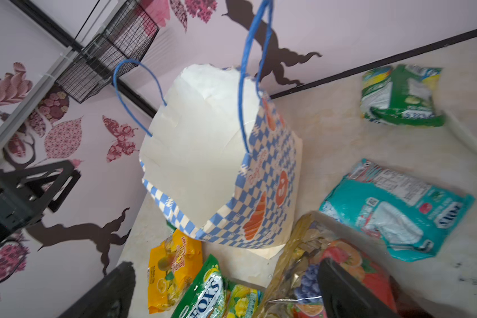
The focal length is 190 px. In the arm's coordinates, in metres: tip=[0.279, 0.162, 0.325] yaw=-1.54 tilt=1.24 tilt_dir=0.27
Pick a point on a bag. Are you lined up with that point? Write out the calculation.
Bag: at (236, 210)
Where the gripper would land, going straight down: (343, 315)
Error right in the picture ≈ -0.043 m
Error up in the picture ≈ 0.077 m
Picture right, in the arm's axes = (cos(yaw), sin(yaw)) = (cos(-1.54), sin(-1.54)) = (0.031, -1.000)
Picture up, in the arm's axes = (-sin(yaw), cos(yaw)) = (1.000, 0.031)
Move = error right × picture right + error up × picture up = -0.043 × (0.031, -1.000) + 0.077 × (1.000, 0.031) = (0.076, 0.045) m
Goal = tip + move = (0.279, 0.162) + (0.076, 0.045) = (0.355, 0.207) m
Length of the move = √(0.076² + 0.045²) = 0.088 m
Lined up (within 0.02 m)? 0.088 ≥ 0.02, so no
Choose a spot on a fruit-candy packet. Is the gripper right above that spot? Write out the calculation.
Fruit-candy packet: at (175, 262)
Where the gripper would land, going straight down: (343, 315)
Error right in the picture ≈ -0.312 m
Error up in the picture ≈ 0.097 m
Picture right, in the arm's axes = (cos(yaw), sin(yaw)) = (cos(-1.54), sin(-1.54)) = (0.031, -1.000)
Picture up, in the arm's axes = (-sin(yaw), cos(yaw)) = (1.000, 0.031)
Move = error right × picture right + error up × picture up = -0.312 × (0.031, -1.000) + 0.097 × (1.000, 0.031) = (0.087, 0.315) m
Goal = tip + move = (0.279, 0.162) + (0.087, 0.315) = (0.366, 0.477) m
Length of the move = √(0.087² + 0.315²) = 0.327 m
Lined up (within 0.02 m)? 0.327 ≥ 0.02, so no
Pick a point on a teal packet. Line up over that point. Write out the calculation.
Teal packet: at (394, 207)
Where the gripper would land, going straight down: (343, 315)
Error right in the picture ≈ 0.120 m
Error up in the picture ≈ 0.116 m
Picture right, in the arm's axes = (cos(yaw), sin(yaw)) = (cos(-1.54), sin(-1.54)) = (0.031, -1.000)
Picture up, in the arm's axes = (-sin(yaw), cos(yaw)) = (1.000, 0.031)
Move = error right × picture right + error up × picture up = 0.120 × (0.031, -1.000) + 0.116 × (1.000, 0.031) = (0.120, -0.116) m
Goal = tip + move = (0.279, 0.162) + (0.120, -0.116) = (0.399, 0.046) m
Length of the move = √(0.120² + (-0.116)²) = 0.167 m
Lined up to begin with (within 0.02 m)? 0.167 ≥ 0.02, so no
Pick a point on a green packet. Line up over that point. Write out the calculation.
Green packet: at (398, 91)
Where the gripper would land, going straight down: (343, 315)
Error right in the picture ≈ 0.214 m
Error up in the picture ≈ 0.306 m
Picture right, in the arm's axes = (cos(yaw), sin(yaw)) = (cos(-1.54), sin(-1.54)) = (0.031, -1.000)
Picture up, in the arm's axes = (-sin(yaw), cos(yaw)) = (1.000, 0.031)
Move = error right × picture right + error up × picture up = 0.214 × (0.031, -1.000) + 0.306 × (1.000, 0.031) = (0.313, -0.205) m
Goal = tip + move = (0.279, 0.162) + (0.313, -0.205) = (0.592, -0.043) m
Length of the move = √(0.313² + (-0.205)²) = 0.374 m
Lined up to begin with (within 0.02 m)? 0.374 ≥ 0.02, so no
